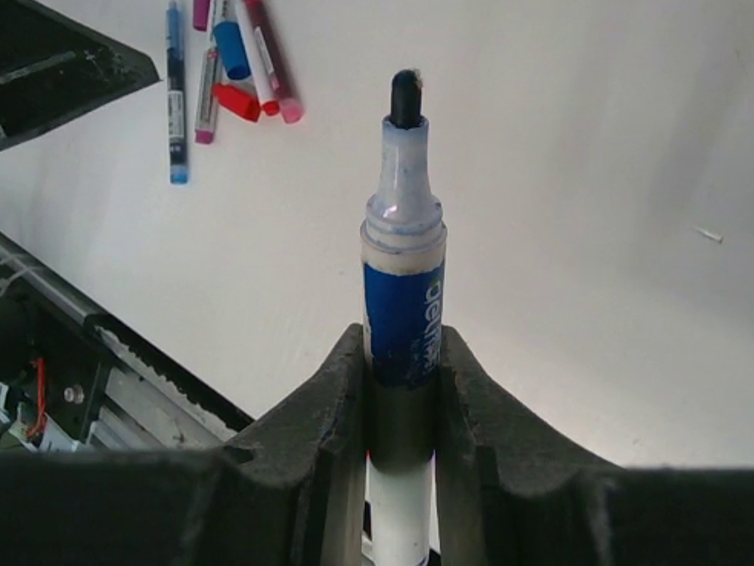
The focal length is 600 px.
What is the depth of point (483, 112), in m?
0.271
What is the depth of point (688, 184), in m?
0.227
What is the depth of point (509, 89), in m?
0.265
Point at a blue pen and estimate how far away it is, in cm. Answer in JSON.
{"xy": [177, 42], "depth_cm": 37.5}
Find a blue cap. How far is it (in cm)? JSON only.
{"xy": [227, 31], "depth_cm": 34.4}
